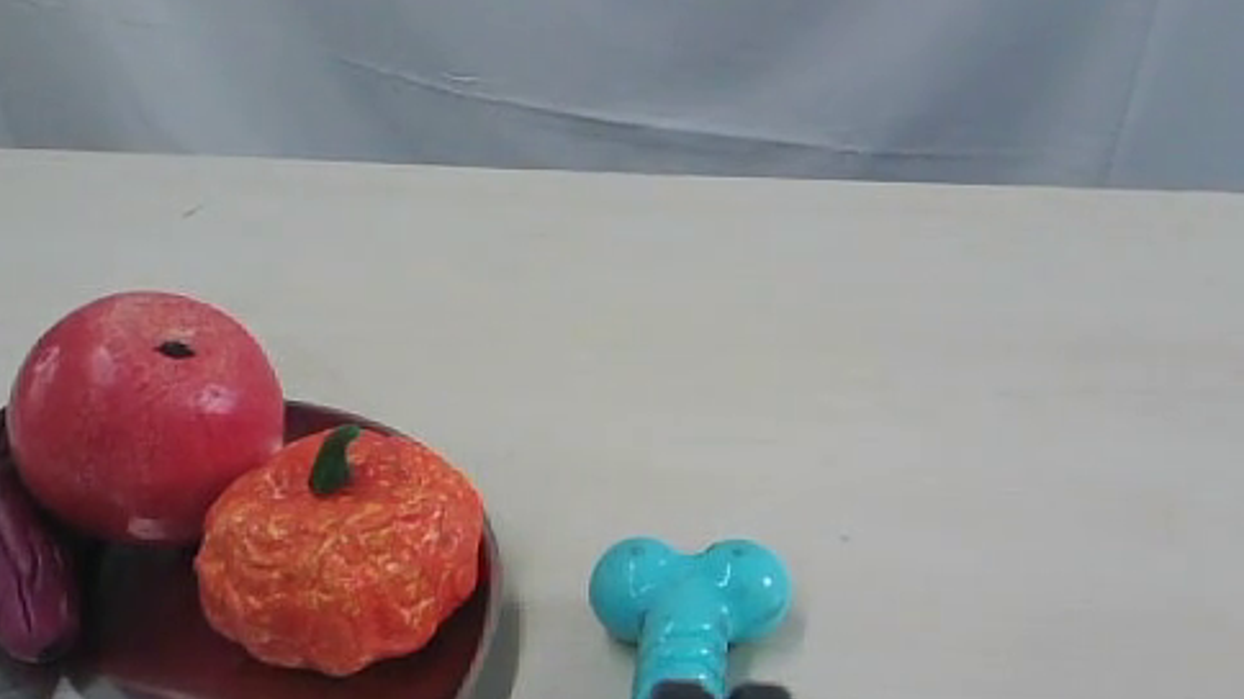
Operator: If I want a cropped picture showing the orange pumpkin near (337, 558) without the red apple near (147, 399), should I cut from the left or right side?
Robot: left
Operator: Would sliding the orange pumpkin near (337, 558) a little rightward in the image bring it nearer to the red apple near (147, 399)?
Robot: no
